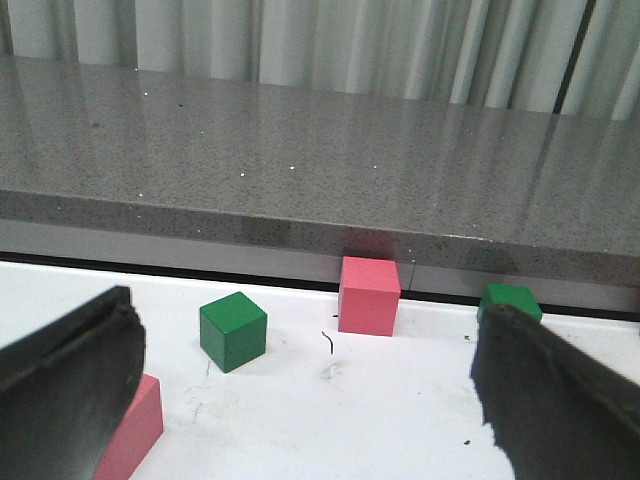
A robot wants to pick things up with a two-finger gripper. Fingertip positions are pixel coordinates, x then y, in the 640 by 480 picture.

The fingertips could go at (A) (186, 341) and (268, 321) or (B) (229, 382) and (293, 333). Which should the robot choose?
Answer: A

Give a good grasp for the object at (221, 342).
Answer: [[197, 356], [275, 329]]

